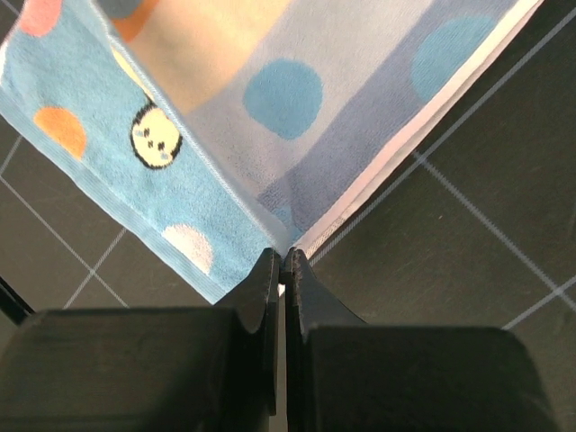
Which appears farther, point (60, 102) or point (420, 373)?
point (60, 102)

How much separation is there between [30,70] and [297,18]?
0.613 ft

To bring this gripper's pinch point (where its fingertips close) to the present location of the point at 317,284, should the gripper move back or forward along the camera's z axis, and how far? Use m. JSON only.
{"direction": "back", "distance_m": 0.045}

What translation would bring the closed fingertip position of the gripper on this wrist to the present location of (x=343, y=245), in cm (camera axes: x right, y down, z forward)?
(3.6, 0.0, 6.6)

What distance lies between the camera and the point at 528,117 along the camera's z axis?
0.588 feet

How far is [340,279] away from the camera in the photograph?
8.66 inches

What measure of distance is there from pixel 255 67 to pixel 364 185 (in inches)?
3.58

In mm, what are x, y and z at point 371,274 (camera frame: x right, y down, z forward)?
(50, 36, 215)

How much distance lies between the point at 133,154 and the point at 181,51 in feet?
0.24

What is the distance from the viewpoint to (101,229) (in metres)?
0.26

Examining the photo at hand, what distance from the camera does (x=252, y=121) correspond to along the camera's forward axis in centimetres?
20.2

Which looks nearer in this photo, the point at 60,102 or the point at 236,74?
the point at 236,74

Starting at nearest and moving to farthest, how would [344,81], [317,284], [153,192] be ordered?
[317,284] < [344,81] < [153,192]

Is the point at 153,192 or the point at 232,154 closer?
the point at 232,154

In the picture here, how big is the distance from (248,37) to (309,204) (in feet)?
0.33

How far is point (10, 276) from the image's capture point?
28.6 centimetres

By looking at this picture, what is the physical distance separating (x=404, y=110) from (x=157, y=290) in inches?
7.97

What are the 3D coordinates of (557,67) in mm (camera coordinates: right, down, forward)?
(133, -73, 173)

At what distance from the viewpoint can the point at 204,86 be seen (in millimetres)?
205

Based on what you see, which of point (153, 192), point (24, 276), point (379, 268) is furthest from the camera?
point (24, 276)

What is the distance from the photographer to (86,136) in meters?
0.24

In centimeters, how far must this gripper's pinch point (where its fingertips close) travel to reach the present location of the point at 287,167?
6.7

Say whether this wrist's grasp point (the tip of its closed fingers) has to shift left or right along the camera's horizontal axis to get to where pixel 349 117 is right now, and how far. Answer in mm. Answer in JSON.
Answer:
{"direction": "right", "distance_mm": 35}

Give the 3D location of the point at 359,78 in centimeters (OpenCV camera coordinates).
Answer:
(3.7, -7.2, 18.6)

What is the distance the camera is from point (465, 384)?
3.0 centimetres

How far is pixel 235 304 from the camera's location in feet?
0.28

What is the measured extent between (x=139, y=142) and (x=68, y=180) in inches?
2.79
